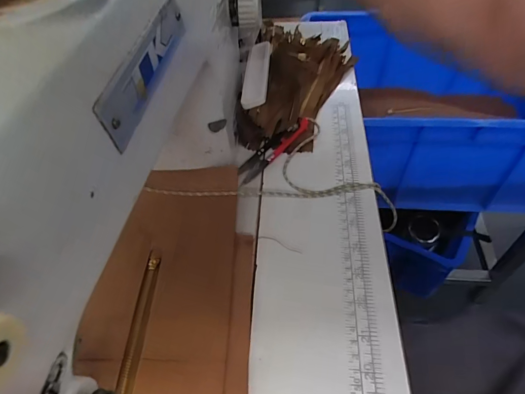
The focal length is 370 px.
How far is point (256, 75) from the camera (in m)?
0.384
